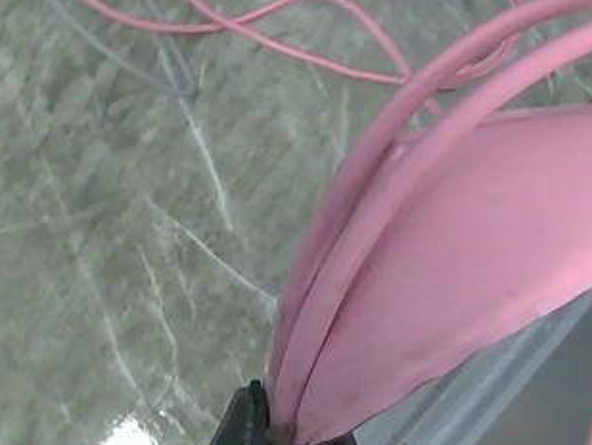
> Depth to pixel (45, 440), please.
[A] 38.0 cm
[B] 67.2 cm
A
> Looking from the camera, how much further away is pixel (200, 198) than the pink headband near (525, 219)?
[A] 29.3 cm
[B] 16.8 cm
A
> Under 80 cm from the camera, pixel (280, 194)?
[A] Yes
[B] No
A
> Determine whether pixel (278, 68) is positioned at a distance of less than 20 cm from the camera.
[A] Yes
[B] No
B
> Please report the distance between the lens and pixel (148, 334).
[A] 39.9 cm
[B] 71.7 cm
A
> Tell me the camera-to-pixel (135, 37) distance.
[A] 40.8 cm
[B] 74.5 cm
A
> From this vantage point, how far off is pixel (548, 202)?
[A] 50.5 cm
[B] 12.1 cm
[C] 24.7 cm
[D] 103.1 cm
B
